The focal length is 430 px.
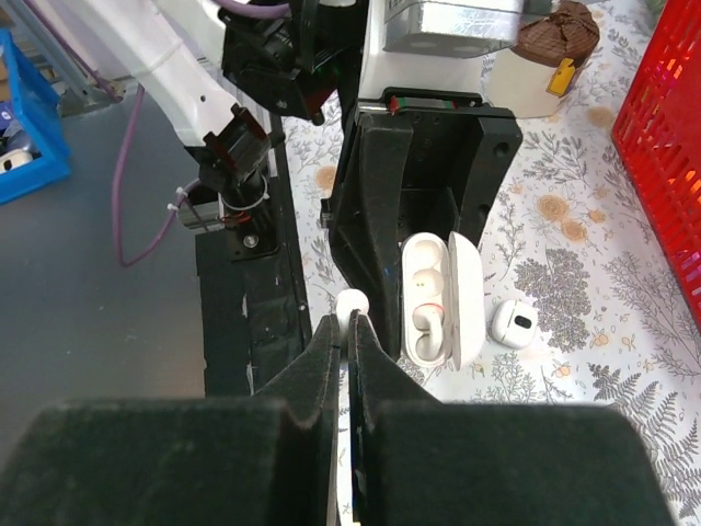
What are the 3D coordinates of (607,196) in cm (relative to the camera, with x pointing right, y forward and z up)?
(33.7, 56.1, 9.3)

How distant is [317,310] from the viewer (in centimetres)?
52.5

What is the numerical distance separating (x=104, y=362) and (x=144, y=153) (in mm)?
325

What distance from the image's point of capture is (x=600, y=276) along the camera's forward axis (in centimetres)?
51.4

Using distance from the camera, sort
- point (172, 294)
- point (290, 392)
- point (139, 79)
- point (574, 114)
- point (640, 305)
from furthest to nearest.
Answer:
point (574, 114) > point (172, 294) > point (640, 305) > point (139, 79) > point (290, 392)

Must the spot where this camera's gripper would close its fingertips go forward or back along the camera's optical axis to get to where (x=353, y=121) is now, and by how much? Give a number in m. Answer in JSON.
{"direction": "forward", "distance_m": 0.048}

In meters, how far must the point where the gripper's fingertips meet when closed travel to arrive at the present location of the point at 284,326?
0.386

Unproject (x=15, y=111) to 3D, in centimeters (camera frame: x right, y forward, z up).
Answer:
(-45.3, 57.5, 21.1)

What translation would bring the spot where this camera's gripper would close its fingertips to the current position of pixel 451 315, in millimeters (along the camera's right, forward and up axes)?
(50, 59, -4)

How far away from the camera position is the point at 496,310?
0.507m

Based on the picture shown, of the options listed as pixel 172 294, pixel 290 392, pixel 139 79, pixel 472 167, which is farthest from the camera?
pixel 172 294

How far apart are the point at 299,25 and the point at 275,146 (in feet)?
1.321

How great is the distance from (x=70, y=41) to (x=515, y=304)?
74.7cm

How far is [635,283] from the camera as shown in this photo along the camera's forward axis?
1.662 ft

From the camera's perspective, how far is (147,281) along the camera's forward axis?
0.565 m

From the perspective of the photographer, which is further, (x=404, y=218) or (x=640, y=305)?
(x=640, y=305)

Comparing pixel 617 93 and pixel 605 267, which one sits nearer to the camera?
pixel 605 267

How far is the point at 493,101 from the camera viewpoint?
634 mm

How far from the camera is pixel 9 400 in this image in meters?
0.510

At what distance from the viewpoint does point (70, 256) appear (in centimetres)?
59.2

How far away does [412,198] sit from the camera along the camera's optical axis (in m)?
0.236

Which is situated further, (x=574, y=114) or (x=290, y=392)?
(x=574, y=114)

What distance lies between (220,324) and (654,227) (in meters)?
0.549

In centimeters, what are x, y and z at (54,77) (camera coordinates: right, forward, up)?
(-49.9, 71.5, 32.0)

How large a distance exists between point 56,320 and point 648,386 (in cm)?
70.9

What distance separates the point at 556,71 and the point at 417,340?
1.637 ft

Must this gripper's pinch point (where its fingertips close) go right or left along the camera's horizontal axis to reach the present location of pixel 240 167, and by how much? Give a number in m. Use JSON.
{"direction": "left", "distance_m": 0.124}
